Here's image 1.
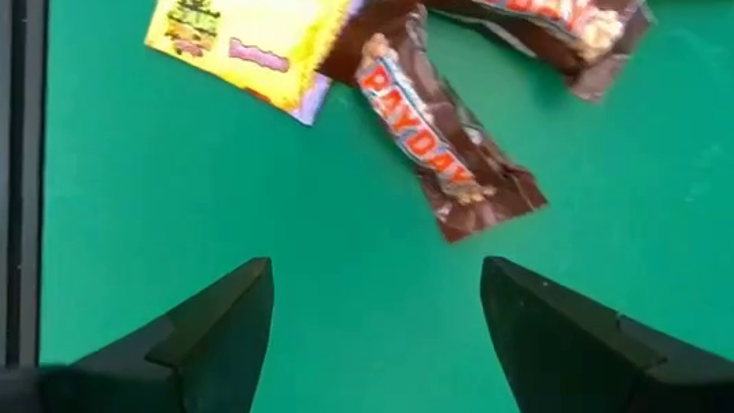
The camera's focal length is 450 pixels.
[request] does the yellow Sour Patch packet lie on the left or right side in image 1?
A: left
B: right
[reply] A
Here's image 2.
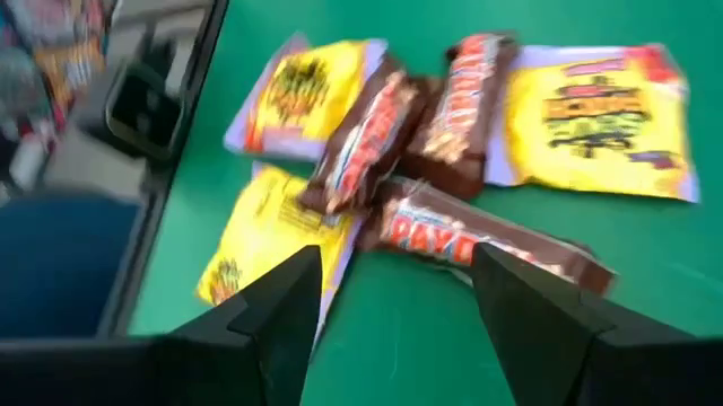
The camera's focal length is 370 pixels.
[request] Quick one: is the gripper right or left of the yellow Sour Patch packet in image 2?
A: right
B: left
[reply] B
